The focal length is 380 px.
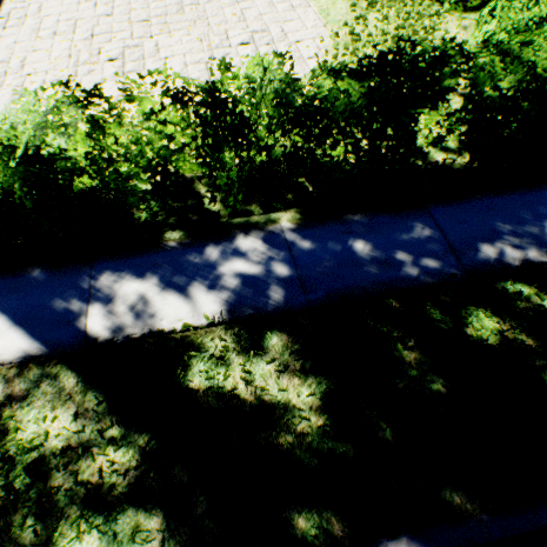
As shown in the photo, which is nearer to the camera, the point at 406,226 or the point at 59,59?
the point at 406,226

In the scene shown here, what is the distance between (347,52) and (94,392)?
708 cm

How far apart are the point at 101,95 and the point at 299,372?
142 inches

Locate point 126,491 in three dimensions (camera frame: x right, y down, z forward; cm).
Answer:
(-116, 171, 289)

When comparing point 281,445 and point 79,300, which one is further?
point 79,300

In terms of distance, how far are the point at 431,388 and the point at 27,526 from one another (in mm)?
3410

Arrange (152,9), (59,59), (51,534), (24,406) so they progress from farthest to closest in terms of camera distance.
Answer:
(152,9)
(59,59)
(24,406)
(51,534)

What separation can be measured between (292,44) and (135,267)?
5684 mm

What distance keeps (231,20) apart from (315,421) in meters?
8.11

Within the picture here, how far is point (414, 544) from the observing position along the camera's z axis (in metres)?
2.79

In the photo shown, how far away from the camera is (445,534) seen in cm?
283

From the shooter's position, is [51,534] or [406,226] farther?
[406,226]

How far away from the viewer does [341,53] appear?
23.2 feet

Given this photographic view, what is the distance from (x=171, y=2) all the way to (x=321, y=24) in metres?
3.49

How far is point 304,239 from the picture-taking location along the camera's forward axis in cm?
439

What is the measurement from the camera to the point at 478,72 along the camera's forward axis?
406 cm

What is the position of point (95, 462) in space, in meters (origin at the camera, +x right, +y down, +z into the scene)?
(-1.44, 1.53, 2.96)

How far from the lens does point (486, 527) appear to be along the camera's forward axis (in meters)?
2.87

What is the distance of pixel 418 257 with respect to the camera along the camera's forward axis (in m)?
4.28

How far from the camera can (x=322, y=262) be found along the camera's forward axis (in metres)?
4.20

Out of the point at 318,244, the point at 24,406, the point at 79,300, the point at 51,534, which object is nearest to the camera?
the point at 51,534

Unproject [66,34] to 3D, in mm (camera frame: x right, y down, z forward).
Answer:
(-4264, -4911, 7453)

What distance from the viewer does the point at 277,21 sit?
780cm
